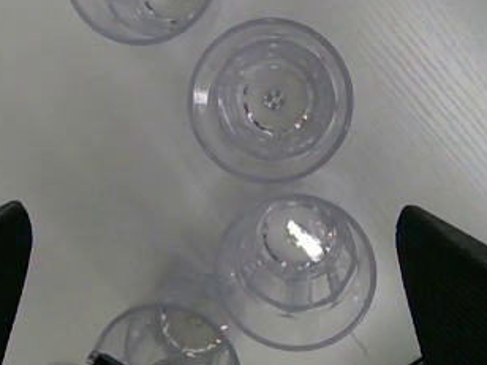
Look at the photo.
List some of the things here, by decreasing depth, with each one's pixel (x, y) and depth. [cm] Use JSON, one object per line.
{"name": "clear plastic cup", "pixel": [296, 272], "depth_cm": 40.5}
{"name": "clear plastic cup", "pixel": [271, 100], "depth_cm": 39.6}

